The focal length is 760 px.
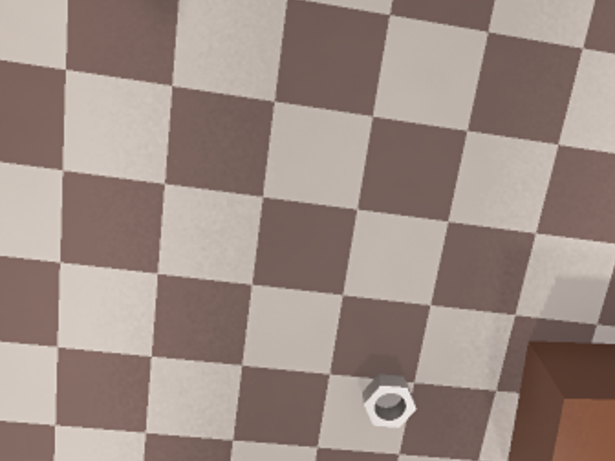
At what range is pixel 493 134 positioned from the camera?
0.627 ft

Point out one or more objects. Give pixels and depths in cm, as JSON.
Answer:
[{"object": "nut", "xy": [394, 412], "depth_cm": 21.3}]

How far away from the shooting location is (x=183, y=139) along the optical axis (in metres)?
0.191

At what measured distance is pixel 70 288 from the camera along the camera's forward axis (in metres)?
0.203

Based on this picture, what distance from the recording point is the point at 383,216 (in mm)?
198

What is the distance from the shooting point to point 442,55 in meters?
0.185

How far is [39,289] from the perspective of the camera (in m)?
0.203
